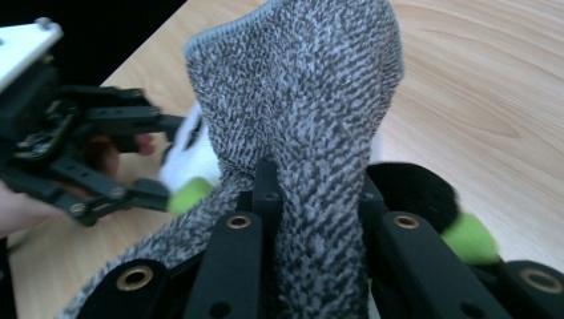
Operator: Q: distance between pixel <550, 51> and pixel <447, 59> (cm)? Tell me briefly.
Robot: Looks like 6.1 cm.
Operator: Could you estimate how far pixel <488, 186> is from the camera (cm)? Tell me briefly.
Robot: 18.1 cm, roughly.
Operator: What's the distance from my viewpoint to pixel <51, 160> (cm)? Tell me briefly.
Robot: 17.3 cm from the camera.
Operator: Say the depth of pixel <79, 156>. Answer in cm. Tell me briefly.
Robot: Estimated at 18.6 cm.
